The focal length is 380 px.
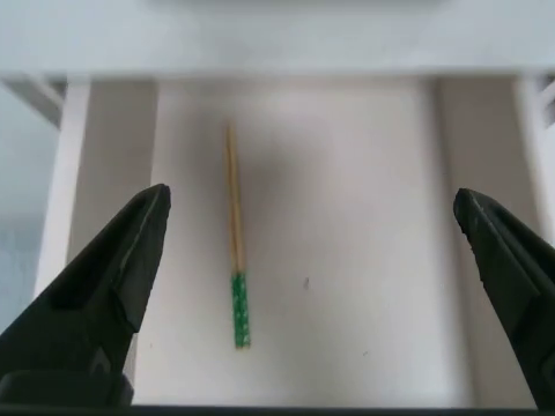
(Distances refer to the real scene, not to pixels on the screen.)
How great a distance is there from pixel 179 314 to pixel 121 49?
0.247 metres

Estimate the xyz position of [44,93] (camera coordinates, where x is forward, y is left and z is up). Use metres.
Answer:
(0.286, 0.175, 0.086)

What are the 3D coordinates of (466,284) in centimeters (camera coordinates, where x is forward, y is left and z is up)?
(37.0, -18.7, -7.6)

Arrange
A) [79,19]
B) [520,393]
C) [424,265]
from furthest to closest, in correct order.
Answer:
[424,265], [520,393], [79,19]

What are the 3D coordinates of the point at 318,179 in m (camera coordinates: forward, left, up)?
(0.419, -0.045, 0.032)

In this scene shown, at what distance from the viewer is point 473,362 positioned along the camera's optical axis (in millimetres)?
354

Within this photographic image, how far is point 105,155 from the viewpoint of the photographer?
1.014 ft

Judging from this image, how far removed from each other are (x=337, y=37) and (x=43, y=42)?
0.179m

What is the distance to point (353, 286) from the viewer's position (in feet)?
1.256

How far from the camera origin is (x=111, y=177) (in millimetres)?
317

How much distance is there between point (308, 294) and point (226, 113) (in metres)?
0.227

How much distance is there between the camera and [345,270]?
0.388 metres

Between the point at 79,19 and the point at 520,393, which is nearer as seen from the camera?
the point at 79,19

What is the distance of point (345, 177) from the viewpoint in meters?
0.419

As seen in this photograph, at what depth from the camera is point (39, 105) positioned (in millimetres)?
301

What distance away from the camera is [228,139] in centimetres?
43.5

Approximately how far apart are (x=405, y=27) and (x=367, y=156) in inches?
8.11

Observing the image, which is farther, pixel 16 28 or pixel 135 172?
pixel 135 172

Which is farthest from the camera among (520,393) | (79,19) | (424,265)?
(424,265)

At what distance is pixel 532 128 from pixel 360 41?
0.147 m

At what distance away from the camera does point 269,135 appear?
0.438 m

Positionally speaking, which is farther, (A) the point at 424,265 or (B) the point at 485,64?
(A) the point at 424,265
